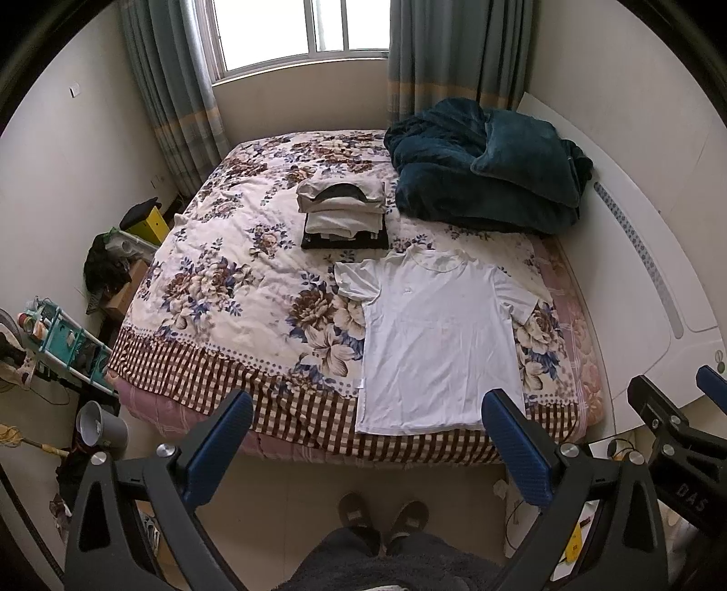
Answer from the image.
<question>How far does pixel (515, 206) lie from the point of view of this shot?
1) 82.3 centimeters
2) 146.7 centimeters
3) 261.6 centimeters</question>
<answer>1</answer>
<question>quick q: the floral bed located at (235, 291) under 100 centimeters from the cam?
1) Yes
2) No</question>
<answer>1</answer>
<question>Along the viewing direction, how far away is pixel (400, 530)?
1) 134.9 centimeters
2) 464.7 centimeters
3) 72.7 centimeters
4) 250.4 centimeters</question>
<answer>3</answer>
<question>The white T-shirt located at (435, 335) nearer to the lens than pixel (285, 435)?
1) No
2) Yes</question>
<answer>1</answer>
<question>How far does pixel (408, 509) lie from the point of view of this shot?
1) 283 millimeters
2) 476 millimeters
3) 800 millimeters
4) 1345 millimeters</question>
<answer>3</answer>
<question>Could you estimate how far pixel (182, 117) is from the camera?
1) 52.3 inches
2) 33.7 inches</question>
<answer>1</answer>
